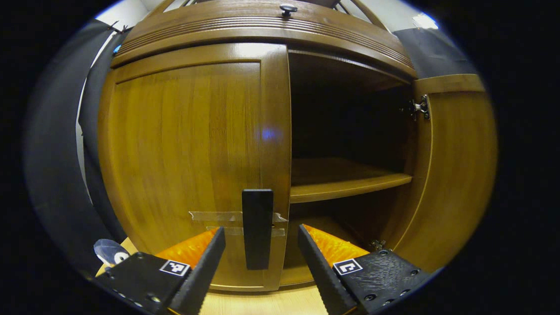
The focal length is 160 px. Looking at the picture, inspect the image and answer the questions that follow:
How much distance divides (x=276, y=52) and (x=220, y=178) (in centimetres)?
17.6

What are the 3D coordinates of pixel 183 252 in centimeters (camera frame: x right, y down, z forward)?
(-6.7, 7.8, 8.0)

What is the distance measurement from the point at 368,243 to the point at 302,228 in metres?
0.395

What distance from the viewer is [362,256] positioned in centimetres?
7.2

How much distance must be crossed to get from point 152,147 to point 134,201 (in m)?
0.106

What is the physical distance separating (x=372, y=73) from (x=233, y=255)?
1.302 ft

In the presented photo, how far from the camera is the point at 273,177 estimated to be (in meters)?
0.183

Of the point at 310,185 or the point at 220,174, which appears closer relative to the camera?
the point at 220,174

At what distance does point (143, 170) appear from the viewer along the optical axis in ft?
0.479

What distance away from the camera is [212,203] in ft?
0.587

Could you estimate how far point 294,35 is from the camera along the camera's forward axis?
0.445ft

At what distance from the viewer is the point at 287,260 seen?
1.103 feet

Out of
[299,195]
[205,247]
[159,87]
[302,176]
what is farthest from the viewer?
[302,176]

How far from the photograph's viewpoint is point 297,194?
205mm

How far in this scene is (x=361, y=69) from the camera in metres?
0.187

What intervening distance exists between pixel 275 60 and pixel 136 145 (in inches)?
7.87

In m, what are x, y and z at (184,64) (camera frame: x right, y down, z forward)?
(-0.103, -0.117, 0.125)

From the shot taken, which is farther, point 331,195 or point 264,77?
point 331,195

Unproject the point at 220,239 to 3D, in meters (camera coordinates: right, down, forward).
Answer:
(-0.052, 0.084, 0.120)

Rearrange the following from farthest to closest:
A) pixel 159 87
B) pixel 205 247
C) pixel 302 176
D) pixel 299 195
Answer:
pixel 302 176 → pixel 299 195 → pixel 159 87 → pixel 205 247

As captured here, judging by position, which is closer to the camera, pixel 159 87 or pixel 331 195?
pixel 159 87

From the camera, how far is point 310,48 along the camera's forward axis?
6.04 inches

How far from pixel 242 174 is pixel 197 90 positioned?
0.117 metres
